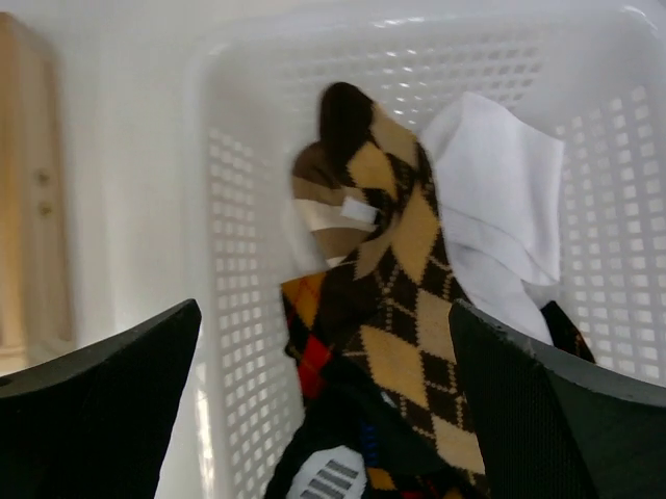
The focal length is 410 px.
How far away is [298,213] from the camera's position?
0.970 feet

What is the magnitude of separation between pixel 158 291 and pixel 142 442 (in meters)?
0.224

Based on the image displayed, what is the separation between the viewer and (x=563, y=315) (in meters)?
0.279

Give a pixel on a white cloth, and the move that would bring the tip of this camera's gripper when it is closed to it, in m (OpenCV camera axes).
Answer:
[500, 198], offset (0.124, -0.060, 0.144)

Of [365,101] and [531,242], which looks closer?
[365,101]

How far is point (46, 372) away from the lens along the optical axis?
82 mm

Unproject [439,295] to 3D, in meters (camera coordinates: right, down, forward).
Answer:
(0.062, 0.025, 0.235)

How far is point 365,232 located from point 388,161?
5.3 cm

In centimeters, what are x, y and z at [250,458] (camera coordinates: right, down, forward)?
(-4.6, 11.4, 22.4)

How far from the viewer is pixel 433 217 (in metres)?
0.227

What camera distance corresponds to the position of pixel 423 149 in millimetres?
228

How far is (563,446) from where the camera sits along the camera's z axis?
0.078 metres

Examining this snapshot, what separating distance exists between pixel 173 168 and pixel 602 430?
1.031ft

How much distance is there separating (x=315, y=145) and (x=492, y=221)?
13.9 centimetres

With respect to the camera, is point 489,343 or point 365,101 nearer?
point 489,343

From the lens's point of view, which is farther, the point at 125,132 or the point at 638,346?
the point at 125,132

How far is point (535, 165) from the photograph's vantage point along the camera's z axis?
290mm

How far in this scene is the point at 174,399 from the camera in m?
0.125
